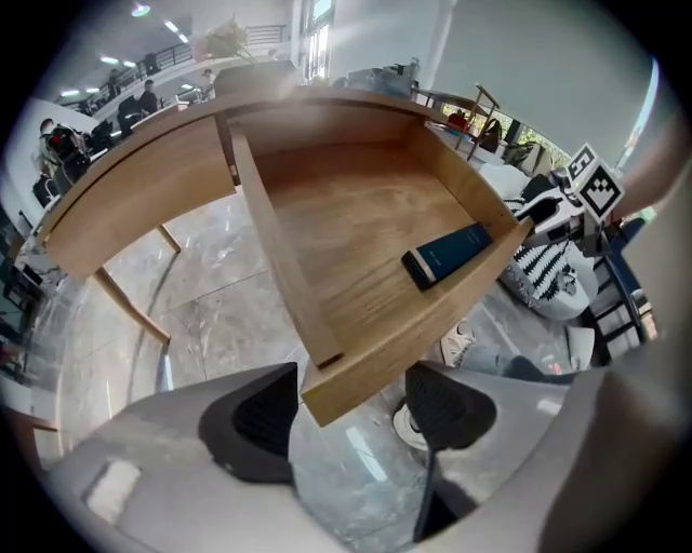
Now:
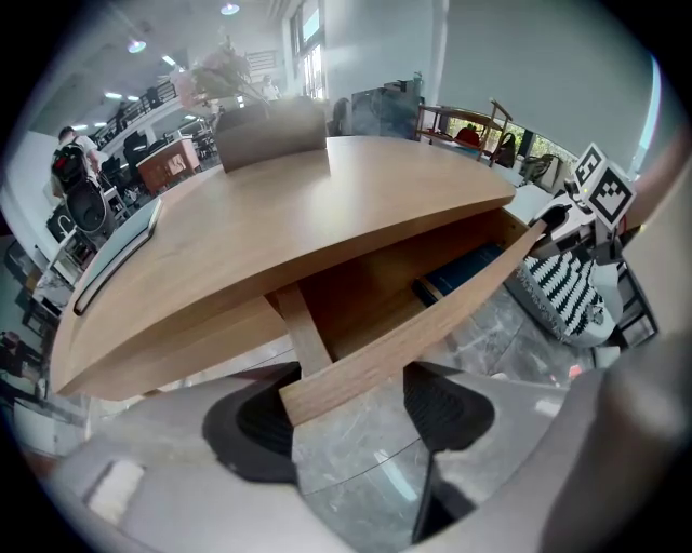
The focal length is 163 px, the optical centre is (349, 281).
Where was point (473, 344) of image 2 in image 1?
hidden
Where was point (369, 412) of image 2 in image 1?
hidden
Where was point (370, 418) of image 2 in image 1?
hidden
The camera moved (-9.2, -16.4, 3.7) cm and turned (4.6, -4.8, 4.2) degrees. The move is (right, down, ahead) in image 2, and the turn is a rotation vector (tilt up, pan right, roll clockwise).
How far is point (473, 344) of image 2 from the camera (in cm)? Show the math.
In image 1: hidden, so can't triangulate
Estimated depth ~ 45.0 cm
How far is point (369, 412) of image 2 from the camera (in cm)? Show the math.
In image 1: hidden, so can't triangulate
Estimated depth ~ 35.7 cm
